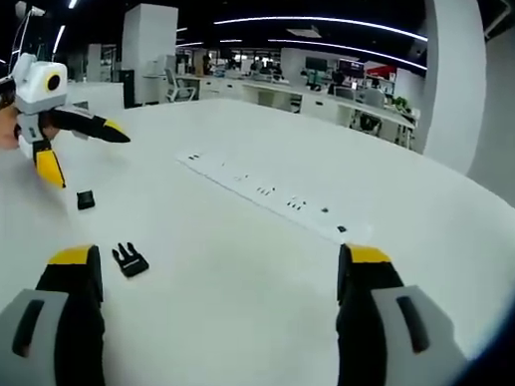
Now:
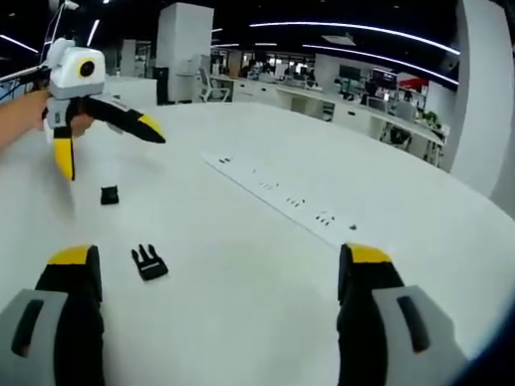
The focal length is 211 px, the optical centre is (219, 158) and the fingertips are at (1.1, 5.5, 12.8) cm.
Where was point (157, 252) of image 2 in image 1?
[136, 249]
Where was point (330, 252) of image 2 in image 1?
[310, 237]
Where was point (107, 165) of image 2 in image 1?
[79, 170]
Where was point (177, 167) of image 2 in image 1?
[149, 167]
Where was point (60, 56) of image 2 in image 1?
[26, 71]
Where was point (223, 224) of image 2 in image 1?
[198, 218]
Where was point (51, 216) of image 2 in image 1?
[31, 226]
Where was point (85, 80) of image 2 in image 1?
[51, 93]
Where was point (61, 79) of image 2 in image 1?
[29, 94]
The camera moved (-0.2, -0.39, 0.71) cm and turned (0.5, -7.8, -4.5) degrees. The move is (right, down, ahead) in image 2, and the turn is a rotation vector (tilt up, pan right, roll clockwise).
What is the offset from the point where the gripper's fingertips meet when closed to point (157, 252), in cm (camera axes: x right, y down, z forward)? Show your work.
Match in image 1: (136, 249)
Lens distortion: significant, but it mostly cancels in the depth
With the camera's turn undone = (136, 249) rotated by (-0.5, 7.8, 4.5) degrees = (161, 242)
Disparity in y = 242 - 252 = -10 px
Pixels from centre = 242 - 158 = 84 px
Depth = (focal length * move down - pixels from centre * move ahead) / disparity = (211 * (-0.39) - 84 * 0.71) / (-10) = (-82.29 - 59.64) / (-10) = -141.93 / (-10) = 14.2 cm
Right of the camera: about -4.7 cm
Down from the camera: about 7.0 cm
From the fingertips = (right, down, depth) - fingertips = (-4.7, 7.0, 14.2) - (1.1, 5.5, 12.8) = (-5.8, 1.5, 1.4) cm
If I closed now, would that point be between the fingertips? no
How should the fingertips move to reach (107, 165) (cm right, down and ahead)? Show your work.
Match in image 1: (79, 170)
Lens distortion: too large to triangulate
Depth by eye: about 27.8 cm
Right of the camera: about -16.4 cm
Down from the camera: about 0.9 cm
From the fingertips = (right, down, depth) - fingertips = (-16.4, 0.9, 27.8) - (1.1, 5.5, 12.8) = (-17.5, -4.6, 15.0) cm
If I closed now, would that point be between the fingertips? no
